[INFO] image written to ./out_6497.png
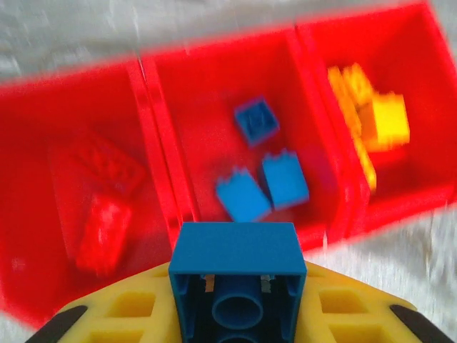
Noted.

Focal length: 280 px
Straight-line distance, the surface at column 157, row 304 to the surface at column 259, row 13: 319 millimetres.
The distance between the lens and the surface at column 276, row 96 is 267 millimetres.
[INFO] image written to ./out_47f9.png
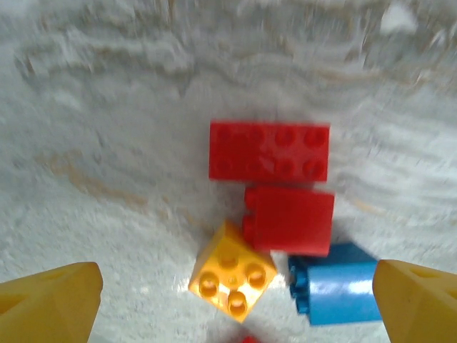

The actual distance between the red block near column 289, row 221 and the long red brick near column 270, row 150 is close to 37 millimetres.
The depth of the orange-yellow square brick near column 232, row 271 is 128 millimetres.
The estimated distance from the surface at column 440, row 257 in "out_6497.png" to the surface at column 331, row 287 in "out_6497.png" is 278 millimetres.
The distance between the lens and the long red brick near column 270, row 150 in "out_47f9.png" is 146 millimetres.
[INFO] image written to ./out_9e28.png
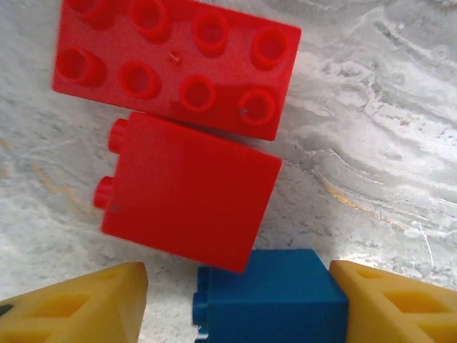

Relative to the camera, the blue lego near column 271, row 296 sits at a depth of 73 millimetres.
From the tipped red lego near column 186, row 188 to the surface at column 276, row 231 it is 48 millimetres.
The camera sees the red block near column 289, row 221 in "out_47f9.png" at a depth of 138 millimetres.
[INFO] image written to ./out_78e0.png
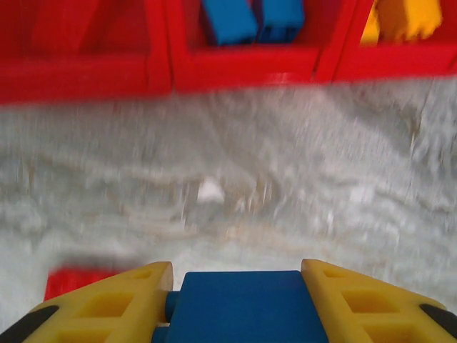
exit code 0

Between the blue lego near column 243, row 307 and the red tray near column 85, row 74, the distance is 174 millimetres.
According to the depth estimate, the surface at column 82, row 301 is 67 millimetres from the camera.
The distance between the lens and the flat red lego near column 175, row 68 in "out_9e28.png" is 74 millimetres.
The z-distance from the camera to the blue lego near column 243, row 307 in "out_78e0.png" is 74 millimetres.
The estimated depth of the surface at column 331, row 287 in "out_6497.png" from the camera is 70 millimetres.
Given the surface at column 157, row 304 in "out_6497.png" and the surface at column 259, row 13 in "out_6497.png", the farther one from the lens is the surface at column 259, row 13 in "out_6497.png".
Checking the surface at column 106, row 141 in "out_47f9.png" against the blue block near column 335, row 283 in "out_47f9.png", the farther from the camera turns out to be the surface at column 106, row 141 in "out_47f9.png".
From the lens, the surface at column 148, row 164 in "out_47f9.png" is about 168 millimetres away.
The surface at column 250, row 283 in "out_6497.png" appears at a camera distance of 70 millimetres.
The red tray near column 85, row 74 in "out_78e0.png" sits 179 millimetres from the camera.
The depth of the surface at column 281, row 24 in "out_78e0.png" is 211 millimetres.
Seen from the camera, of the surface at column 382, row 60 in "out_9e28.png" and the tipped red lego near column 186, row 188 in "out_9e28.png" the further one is the surface at column 382, row 60 in "out_9e28.png".
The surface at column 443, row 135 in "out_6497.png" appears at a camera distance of 241 millimetres.
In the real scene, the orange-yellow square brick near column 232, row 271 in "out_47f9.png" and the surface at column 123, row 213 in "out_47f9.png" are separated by 80 millimetres, point to point.
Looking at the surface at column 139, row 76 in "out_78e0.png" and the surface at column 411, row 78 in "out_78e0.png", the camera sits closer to the surface at column 139, row 76 in "out_78e0.png".
